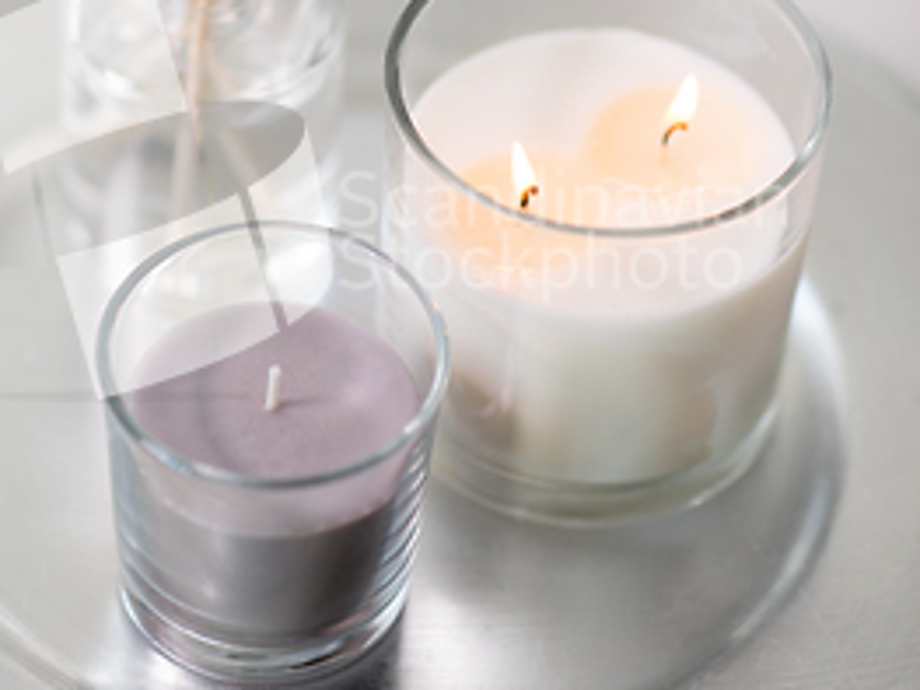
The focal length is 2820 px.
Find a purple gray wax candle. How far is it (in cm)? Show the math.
Position in the image: (267, 471)
Endpoints: (229, 632), (302, 306)
Span in the image = √((302 - 229)² + (632 - 306)²) = 334 px
Real span ≈ 7.2 cm
Depth = focal length × real span / span in the image = 2820 × 7.2 / 334 = 60.8 cm
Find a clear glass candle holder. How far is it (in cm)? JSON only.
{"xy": [603, 211], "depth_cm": 65.6}
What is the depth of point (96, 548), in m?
0.655
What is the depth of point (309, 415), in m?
0.613
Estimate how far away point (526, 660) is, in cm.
63.0
